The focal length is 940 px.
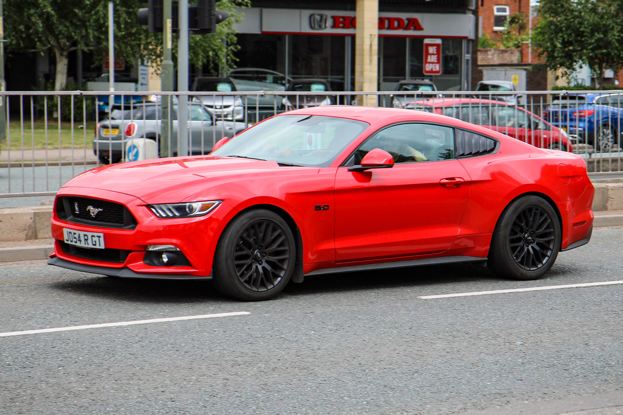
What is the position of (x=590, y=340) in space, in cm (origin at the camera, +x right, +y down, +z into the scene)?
(194, 92, 648)

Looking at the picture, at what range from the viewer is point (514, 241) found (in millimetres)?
8656

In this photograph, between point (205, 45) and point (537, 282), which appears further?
point (205, 45)

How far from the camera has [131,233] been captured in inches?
283

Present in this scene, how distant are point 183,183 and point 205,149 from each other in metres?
3.70

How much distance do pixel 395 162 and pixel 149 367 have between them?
337cm

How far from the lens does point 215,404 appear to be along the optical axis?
4988 millimetres

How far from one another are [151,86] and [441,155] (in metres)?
34.8

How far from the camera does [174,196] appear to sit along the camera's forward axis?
7249mm

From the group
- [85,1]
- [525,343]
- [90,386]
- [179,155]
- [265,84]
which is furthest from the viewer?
[265,84]

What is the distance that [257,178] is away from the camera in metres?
7.51

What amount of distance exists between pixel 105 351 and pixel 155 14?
9111 millimetres

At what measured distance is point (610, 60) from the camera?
41.5m

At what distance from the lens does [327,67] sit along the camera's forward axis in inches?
1908

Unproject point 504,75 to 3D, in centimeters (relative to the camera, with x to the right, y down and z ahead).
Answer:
(1211, -826, 5873)

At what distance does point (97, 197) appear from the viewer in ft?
24.3

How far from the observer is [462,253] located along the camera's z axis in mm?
8489

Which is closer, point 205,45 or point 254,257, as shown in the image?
point 254,257

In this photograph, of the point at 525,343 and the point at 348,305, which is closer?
the point at 525,343

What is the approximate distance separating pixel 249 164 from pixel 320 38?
41.4 metres

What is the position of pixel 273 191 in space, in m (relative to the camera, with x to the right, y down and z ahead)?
(-0.30, -0.13, 7.46)

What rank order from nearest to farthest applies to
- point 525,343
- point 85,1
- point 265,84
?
point 525,343
point 85,1
point 265,84

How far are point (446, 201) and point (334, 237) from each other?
3.81ft
